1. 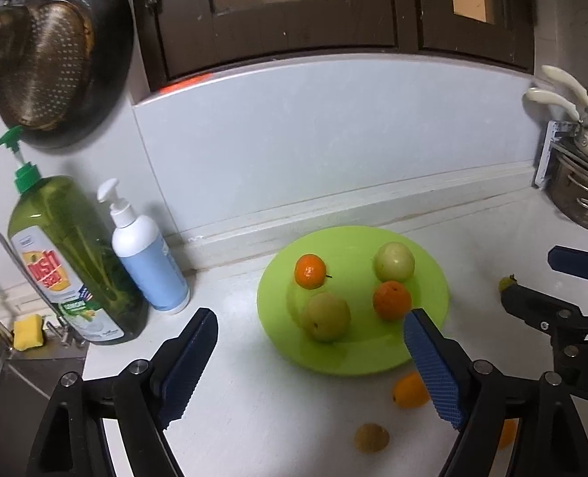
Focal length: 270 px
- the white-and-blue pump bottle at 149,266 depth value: 0.272 m
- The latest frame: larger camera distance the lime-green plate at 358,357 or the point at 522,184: The point at 522,184
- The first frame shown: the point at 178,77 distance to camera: 0.296 m
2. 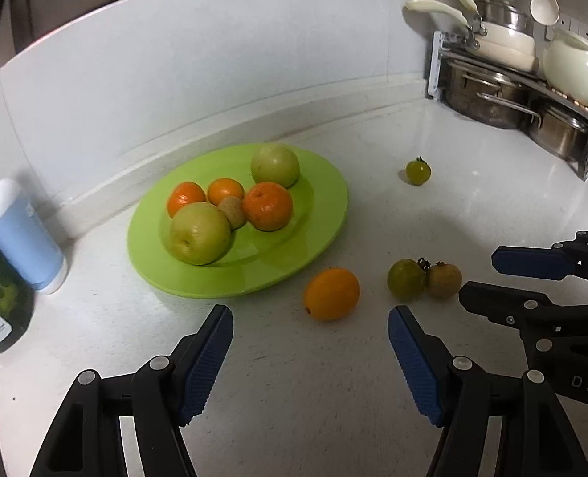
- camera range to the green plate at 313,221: 0.229 m
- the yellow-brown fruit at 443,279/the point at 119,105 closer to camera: The yellow-brown fruit at 443,279
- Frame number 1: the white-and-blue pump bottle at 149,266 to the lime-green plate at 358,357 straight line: 0.238 m
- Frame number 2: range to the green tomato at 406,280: 0.171 m
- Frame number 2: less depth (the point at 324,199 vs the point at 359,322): The point at 359,322
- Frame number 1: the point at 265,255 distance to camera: 0.393 m
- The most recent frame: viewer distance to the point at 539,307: 0.078 m
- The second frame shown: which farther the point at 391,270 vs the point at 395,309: The point at 391,270
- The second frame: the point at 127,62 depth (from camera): 0.211 m
